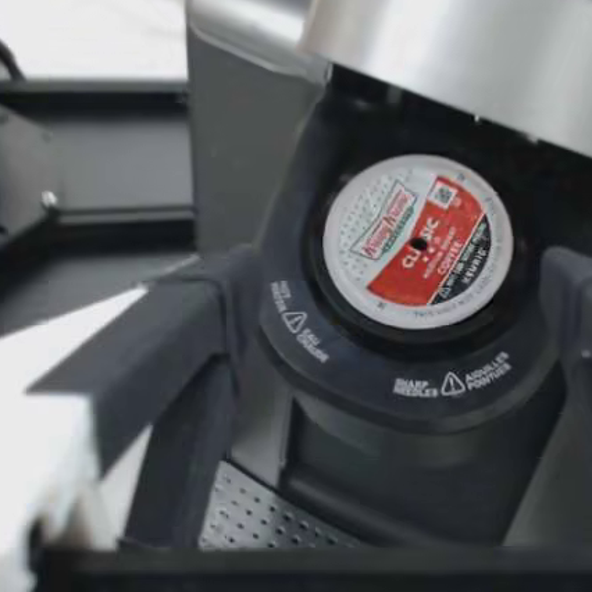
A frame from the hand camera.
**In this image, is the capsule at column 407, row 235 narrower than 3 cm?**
no

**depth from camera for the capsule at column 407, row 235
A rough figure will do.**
Roughly 24 cm.

